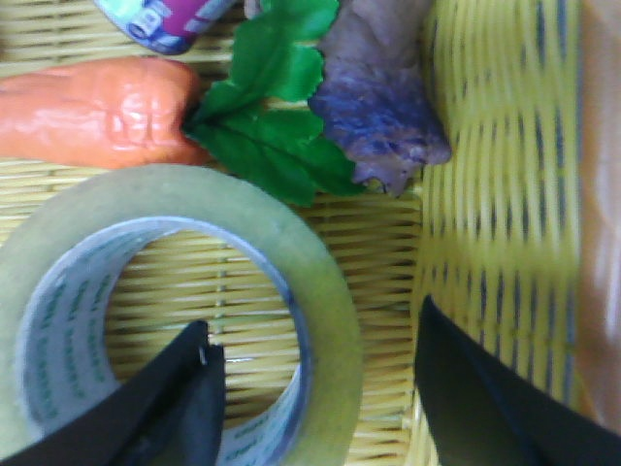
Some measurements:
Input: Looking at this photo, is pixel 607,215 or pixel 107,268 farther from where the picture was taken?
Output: pixel 107,268
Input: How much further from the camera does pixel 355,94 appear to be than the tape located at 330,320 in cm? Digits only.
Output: 2.0
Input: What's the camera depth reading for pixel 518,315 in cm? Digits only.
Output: 13.2
